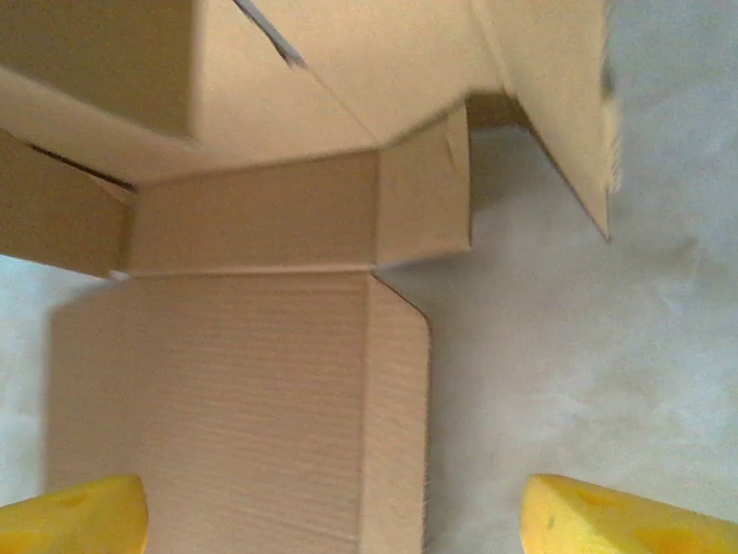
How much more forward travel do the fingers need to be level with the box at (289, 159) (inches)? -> The box at (289, 159) is 6.1 inches ahead.
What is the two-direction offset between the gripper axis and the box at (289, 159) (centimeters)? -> Move 1.8 centimeters left and 3.7 centimeters up.
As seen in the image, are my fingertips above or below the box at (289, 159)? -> In the image, the fingertips are below the box at (289, 159).
